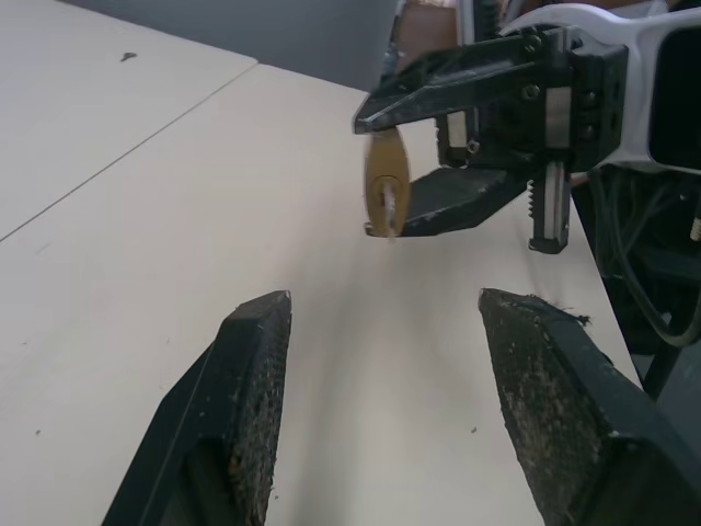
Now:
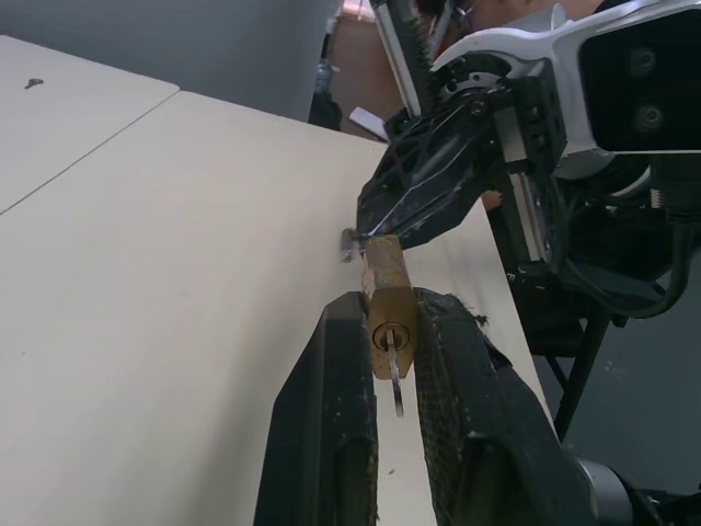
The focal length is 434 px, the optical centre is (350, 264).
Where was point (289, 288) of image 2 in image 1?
[367, 247]
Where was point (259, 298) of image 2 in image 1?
[338, 254]
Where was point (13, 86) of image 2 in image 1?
[110, 59]
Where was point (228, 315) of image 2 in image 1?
[309, 267]
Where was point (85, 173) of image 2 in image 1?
[174, 135]
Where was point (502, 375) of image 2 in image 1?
on the gripper
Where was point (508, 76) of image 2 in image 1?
moved
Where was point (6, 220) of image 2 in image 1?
[106, 173]
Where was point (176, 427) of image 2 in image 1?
hidden
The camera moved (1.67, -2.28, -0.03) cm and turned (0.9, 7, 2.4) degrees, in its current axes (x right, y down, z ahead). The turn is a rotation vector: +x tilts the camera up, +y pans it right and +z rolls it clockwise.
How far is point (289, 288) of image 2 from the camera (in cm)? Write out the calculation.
Match in image 1: (367, 247)
Lens distortion: small
Without the rotation = (367, 247) rotated by (-0.9, -7, -2.4) degrees = (313, 254)
Disparity in y = 254 − 288 = -34 px
Pixels from centre = 254 − 264 = -10 px
Depth = (focal length × move down − pixels from centre × move ahead) ÷ disparity = (434 × (-2.28) − (-10) × (-0.03)) ÷ (-34) = (-989.52 − 0.3) ÷ (-34) = -989.82 ÷ (-34) = 29.1 cm
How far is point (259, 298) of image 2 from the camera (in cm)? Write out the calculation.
Match in image 1: (338, 254)
Lens distortion: small
Without the rotation = (338, 254) rotated by (-0.9, -7, -2.4) degrees = (284, 262)
Disparity in y = 262 − 298 = -36 px
Pixels from centre = 262 − 264 = -2 px
Depth = (focal length × move down − pixels from centre × move ahead) ÷ disparity = (434 × (-2.28) − (-2) × (-0.03)) ÷ (-36) = (-989.52 − 0.06) ÷ (-36) = -989.58 ÷ (-36) = 27.5 cm
